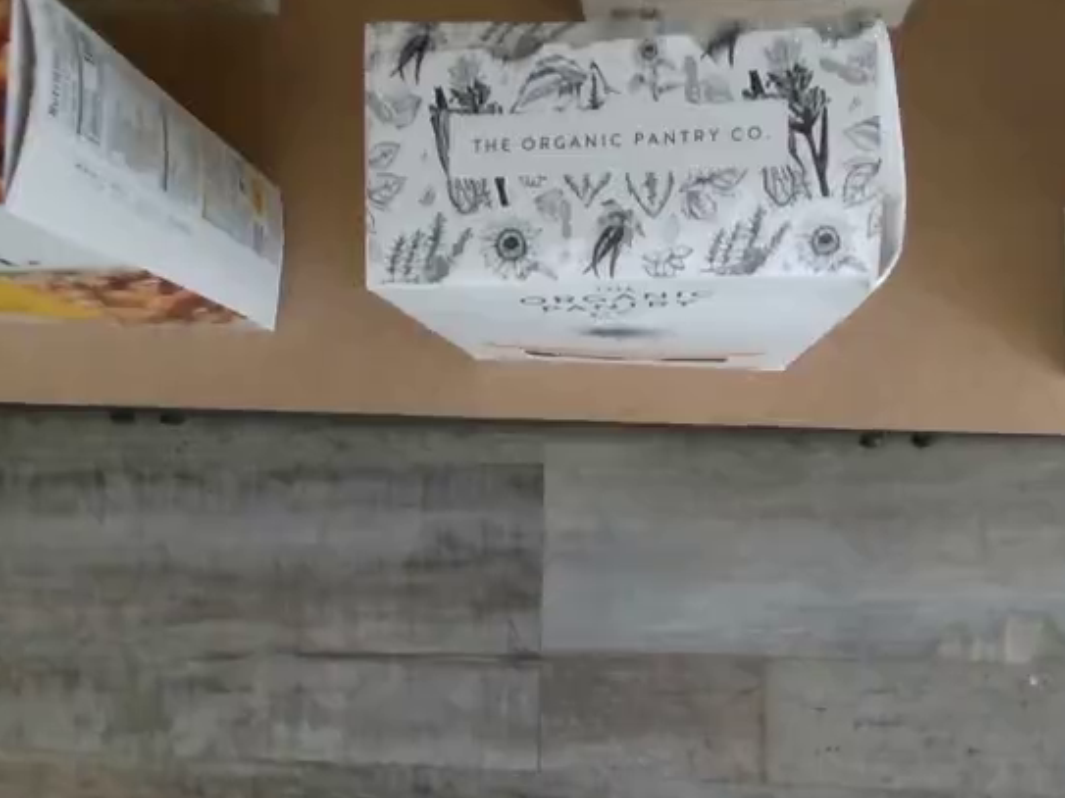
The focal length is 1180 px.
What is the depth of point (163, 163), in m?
0.346
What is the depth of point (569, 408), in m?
0.453
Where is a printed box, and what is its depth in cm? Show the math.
Position in the image: (589, 191)
Endpoints: (367, 197), (903, 197)
Apparent span = 903 - 367 = 536 px
True span ~ 12.2 cm
Depth = focal length * true span / apparent span = 1180 * 12.2 / 536 = 26.9 cm
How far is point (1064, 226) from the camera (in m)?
0.437
